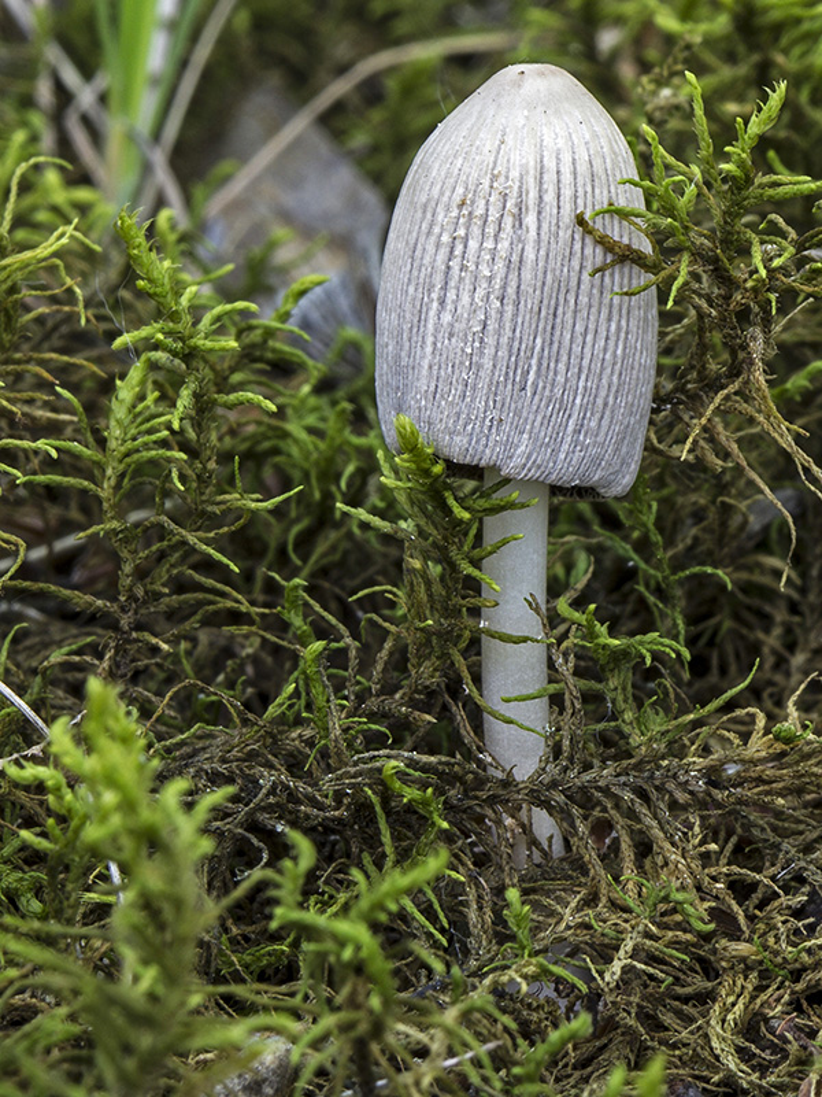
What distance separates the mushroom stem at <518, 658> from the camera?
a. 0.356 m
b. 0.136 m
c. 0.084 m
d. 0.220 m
b
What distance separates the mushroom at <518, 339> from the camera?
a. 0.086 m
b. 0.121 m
b
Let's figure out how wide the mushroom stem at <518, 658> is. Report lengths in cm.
0.5 cm
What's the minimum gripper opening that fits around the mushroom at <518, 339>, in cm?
2.2 cm
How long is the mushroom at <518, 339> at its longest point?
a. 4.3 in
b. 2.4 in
b
